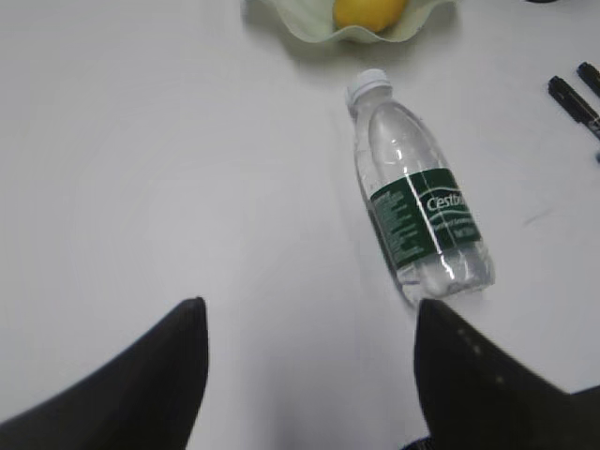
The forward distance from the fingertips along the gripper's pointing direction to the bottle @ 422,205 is 18 centimeters.
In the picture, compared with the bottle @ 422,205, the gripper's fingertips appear lower.
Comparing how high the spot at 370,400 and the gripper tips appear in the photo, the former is lower.
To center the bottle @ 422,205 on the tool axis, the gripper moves 8 centimeters to the right and 3 centimeters down.
